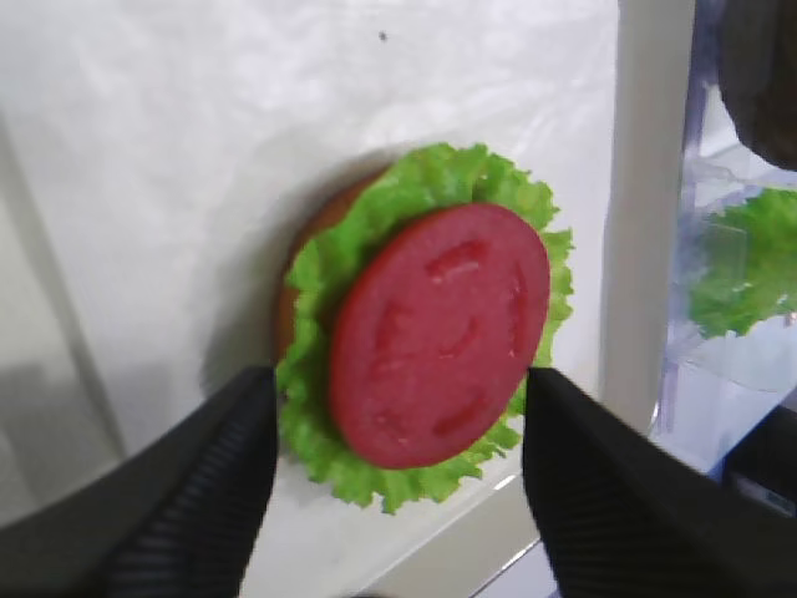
**Are the gripper and the lettuce leaf at 330,412 aligned to within 5 cm?**
Yes.

**Are the gripper and the red tomato slice at 436,329 aligned to within 3 cm?**
Yes.

**What's the approach-axis offset to the lettuce leaf at 330,412 from the fingertips? Answer in a sentence.**
Along the tool axis, the lettuce leaf at 330,412 sits beyond the tool tip by 4.0 cm.

